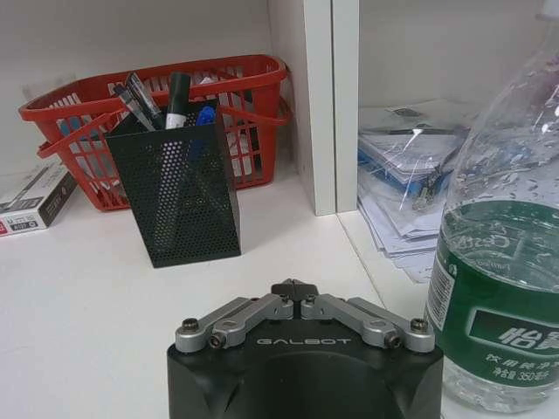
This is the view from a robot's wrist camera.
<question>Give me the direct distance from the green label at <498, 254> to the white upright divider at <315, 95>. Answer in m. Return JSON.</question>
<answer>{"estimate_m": 0.179}</answer>
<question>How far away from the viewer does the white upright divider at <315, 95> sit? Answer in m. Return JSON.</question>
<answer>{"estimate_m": 0.255}</answer>
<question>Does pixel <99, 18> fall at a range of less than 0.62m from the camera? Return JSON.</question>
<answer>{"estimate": true}</answer>
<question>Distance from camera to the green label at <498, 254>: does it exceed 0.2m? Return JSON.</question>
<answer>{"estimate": false}</answer>
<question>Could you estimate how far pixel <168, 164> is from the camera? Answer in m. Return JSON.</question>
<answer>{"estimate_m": 0.229}</answer>
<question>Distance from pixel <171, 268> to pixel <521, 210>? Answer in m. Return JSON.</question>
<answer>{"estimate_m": 0.234}</answer>
